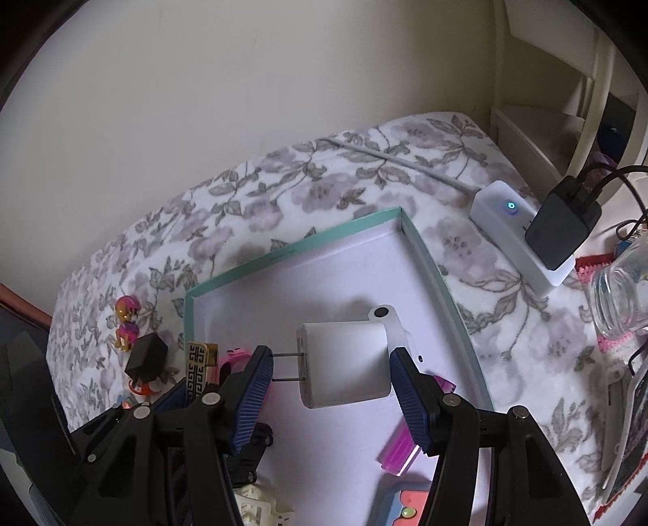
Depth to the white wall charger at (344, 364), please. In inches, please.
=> 4.2 in
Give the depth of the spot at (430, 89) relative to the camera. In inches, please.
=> 10.8 in
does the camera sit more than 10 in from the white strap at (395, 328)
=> no
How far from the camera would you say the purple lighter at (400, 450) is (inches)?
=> 5.7 in
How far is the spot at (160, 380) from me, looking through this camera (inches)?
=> 9.1 in
